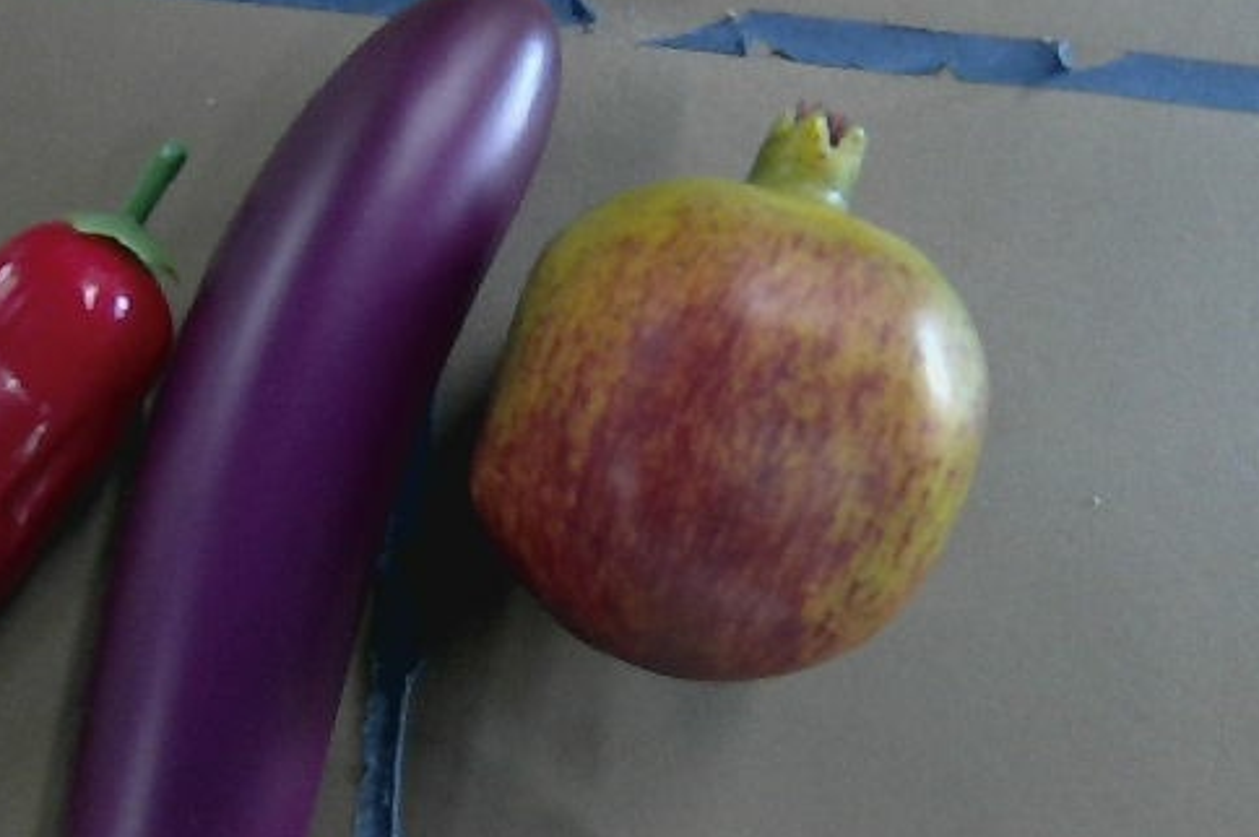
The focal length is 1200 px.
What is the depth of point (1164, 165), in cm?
24.3
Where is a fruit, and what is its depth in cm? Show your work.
Location: (732, 443)
Endpoints: (505, 555), (955, 294)
Size in the image = sqrt((955 - 505)^2 + (555 - 294)^2) = 520 px
True size ≈ 7.3 cm
Depth = focal length * true size / size in the image = 1200 * 7.3 / 520 = 16.8 cm
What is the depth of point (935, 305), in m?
0.16
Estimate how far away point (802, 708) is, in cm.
22.6
